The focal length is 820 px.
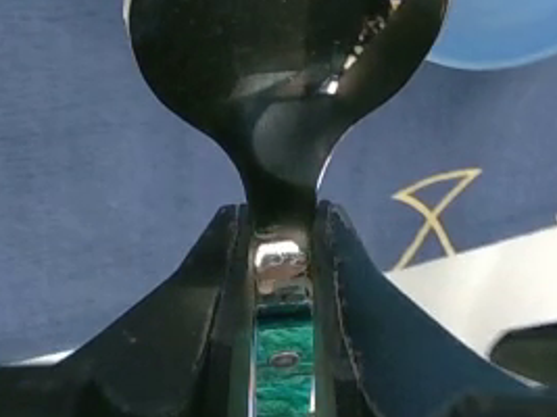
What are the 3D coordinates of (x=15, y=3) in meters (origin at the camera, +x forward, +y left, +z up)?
(0.252, 0.083, 0.065)

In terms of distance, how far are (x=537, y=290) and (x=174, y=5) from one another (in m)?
0.415

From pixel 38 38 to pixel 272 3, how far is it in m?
0.166

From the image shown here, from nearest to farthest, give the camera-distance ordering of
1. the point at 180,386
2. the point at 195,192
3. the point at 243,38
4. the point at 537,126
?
1. the point at 180,386
2. the point at 243,38
3. the point at 195,192
4. the point at 537,126

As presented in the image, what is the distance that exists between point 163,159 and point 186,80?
7.58 inches

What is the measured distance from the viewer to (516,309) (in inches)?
19.30

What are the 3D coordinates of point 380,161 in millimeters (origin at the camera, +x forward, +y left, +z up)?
(364, -45, 21)

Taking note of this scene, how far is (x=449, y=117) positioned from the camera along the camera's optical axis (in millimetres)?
366

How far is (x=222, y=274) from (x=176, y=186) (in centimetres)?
21.9

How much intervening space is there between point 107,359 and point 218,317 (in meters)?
0.016

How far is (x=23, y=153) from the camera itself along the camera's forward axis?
28.6 centimetres

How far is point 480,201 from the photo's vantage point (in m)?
0.412

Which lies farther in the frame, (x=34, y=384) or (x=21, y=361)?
(x=21, y=361)

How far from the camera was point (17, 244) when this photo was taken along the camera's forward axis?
0.306 m

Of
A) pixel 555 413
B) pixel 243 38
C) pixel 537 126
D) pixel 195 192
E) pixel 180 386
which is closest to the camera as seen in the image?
pixel 555 413

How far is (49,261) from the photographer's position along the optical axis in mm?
317

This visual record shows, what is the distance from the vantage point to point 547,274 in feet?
1.582

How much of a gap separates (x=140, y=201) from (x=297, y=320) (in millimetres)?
188

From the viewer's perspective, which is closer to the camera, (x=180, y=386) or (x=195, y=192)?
(x=180, y=386)

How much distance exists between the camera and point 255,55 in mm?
121

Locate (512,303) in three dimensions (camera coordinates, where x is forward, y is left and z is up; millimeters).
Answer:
(483, -136, -54)

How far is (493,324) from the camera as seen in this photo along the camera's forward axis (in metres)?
0.489
